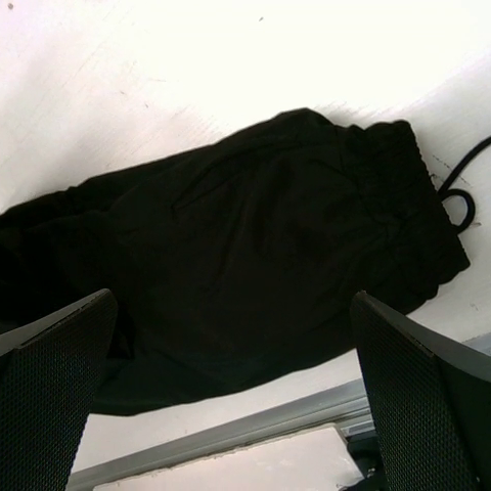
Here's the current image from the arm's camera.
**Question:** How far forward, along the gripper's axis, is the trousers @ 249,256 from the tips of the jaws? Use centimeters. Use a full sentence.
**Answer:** Along where the gripper points, the separation between its tips and the trousers @ 249,256 is 10.9cm.

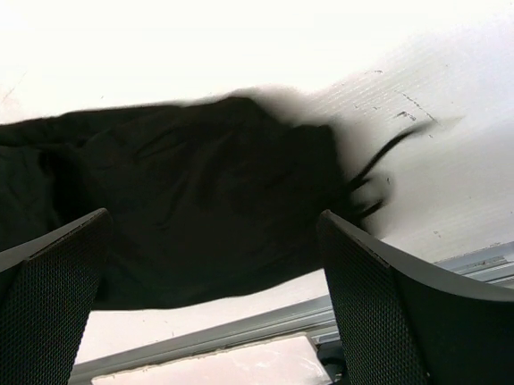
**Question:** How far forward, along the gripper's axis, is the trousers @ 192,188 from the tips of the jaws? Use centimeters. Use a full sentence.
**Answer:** Along where the gripper points, the separation between its tips and the trousers @ 192,188 is 12.7cm.

